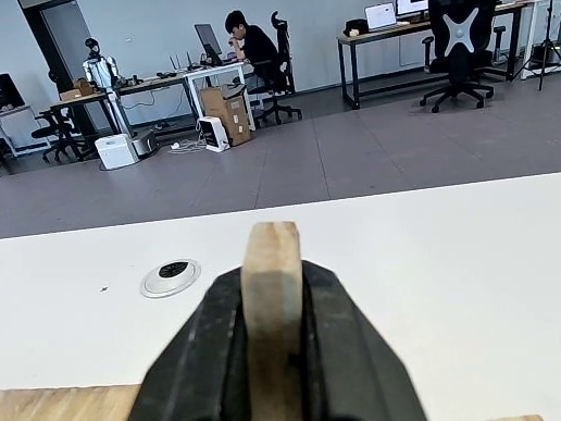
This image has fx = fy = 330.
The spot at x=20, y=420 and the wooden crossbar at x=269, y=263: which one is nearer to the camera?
That's the wooden crossbar at x=269, y=263.

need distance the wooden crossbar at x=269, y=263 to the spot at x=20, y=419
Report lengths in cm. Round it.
That's roughly 20 cm.

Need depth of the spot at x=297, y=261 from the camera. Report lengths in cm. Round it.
7 cm.

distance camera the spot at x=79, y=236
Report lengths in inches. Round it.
Somewhere near 18 in.

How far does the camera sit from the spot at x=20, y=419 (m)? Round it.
The camera is 0.17 m from the spot at x=20, y=419.

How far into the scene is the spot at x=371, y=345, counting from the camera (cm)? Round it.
About 6 cm.

